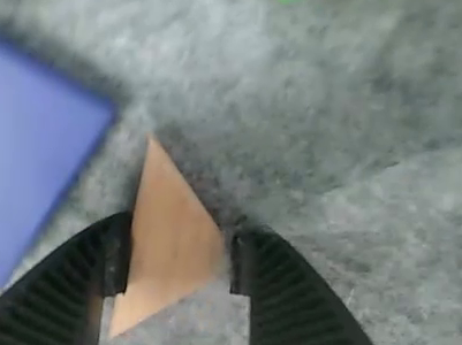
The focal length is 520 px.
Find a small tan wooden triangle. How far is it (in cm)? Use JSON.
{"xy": [166, 219], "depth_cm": 11.0}
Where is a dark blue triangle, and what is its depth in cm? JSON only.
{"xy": [0, 143], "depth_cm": 10.4}
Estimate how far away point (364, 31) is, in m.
0.101
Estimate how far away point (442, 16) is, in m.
0.099
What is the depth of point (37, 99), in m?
0.101
